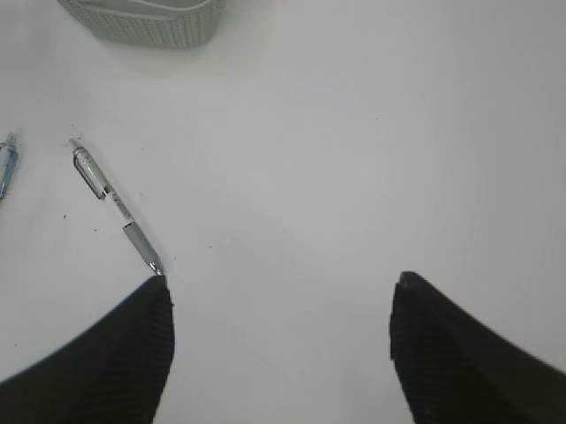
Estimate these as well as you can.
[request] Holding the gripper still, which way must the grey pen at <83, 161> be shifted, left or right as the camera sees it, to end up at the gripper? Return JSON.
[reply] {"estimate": "right"}
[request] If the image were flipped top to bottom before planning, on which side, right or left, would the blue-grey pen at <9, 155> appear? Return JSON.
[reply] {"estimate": "left"}
